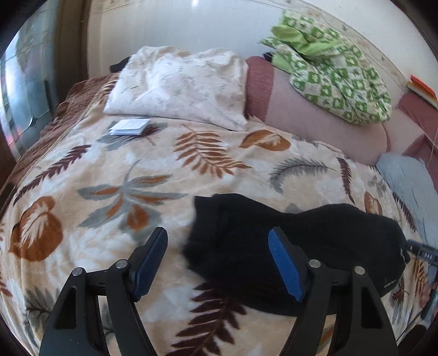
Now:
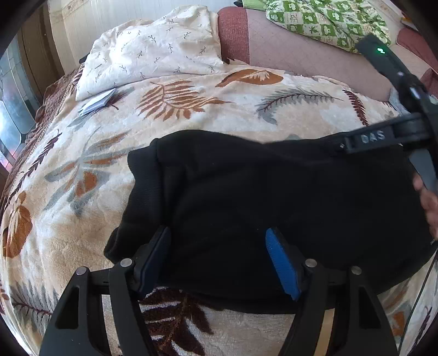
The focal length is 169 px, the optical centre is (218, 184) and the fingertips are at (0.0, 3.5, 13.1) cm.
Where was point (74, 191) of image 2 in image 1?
[125, 220]
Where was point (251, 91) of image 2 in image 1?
[266, 157]
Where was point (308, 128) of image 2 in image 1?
[303, 198]
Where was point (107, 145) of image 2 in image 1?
[151, 183]
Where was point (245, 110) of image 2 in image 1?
[261, 177]
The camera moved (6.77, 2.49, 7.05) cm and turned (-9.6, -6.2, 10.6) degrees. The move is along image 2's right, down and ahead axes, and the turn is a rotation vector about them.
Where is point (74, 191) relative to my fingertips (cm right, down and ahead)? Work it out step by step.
In image 1: (125, 220)
Lens distortion: too large to triangulate
Depth by eye ~ 13.3 cm
Right of the camera ~ -15.6 cm
Down from the camera ~ 0.7 cm
Offset = (right, down, depth) - fingertips = (-15.6, 0.7, 13.3) - (0.0, 3.5, 13.1) = (-15.6, -2.8, 0.2) cm
If I closed now, would that point be between the fingertips? no
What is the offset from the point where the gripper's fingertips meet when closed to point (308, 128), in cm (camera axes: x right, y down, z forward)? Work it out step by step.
In image 1: (303, 198)
Lens distortion: too large to triangulate
Depth by eye ~ 20.1 cm
Right of the camera ~ 12.5 cm
Down from the camera ~ -7.7 cm
Offset = (right, down, depth) - fingertips = (12.5, -7.7, 20.1) - (0.0, 3.5, 13.1) = (12.5, -11.2, 7.0) cm
If I closed now, would that point be between the fingertips? no
